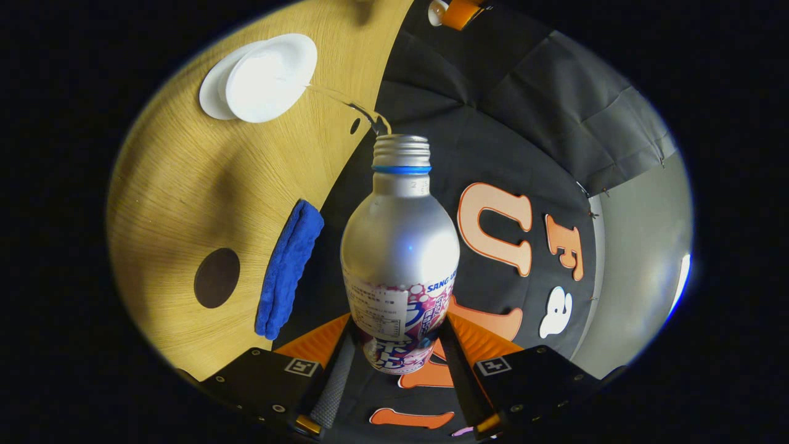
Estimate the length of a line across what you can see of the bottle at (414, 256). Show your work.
Real size ≈ 5.4 cm
Edges: (341, 241), (457, 266)
Apparent size = √((457 − 341)² + (266 − 241)²) = 119 px
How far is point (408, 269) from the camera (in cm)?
7.5
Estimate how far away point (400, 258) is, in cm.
7.5
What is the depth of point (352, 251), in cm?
8.2
